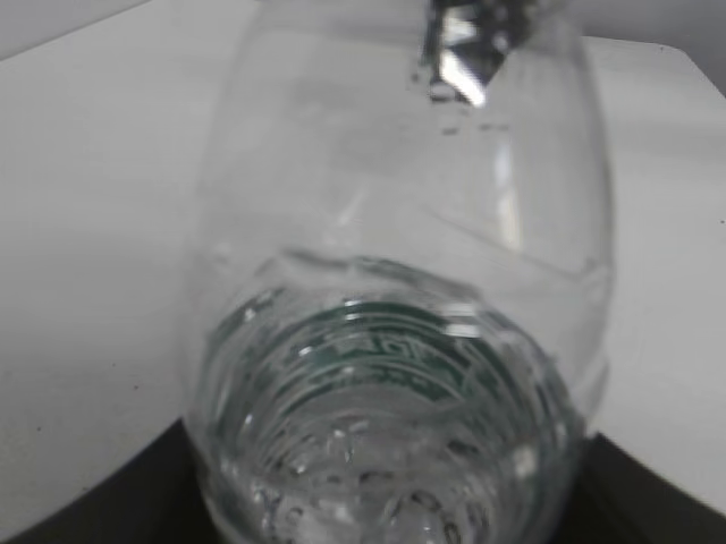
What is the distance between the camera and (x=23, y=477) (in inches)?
6.36

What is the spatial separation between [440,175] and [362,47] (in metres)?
0.182

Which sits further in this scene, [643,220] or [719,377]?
[643,220]

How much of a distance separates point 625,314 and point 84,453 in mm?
200

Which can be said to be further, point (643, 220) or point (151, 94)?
point (151, 94)

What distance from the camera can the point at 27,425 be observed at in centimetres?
17.5

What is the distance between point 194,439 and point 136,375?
0.368 feet

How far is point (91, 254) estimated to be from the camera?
0.244m

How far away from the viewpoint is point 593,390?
0.194 m

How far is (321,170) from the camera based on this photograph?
0.308 meters

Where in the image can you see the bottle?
[397,340]

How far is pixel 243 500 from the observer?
0.111 m

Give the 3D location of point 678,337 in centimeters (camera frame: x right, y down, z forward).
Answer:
(12.1, 3.2, 21.6)

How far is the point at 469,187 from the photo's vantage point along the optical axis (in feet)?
0.990

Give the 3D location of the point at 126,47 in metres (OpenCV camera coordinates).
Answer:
(-0.194, -0.169, 0.461)

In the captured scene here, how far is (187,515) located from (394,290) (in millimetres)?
154

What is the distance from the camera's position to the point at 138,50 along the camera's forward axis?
1.498ft
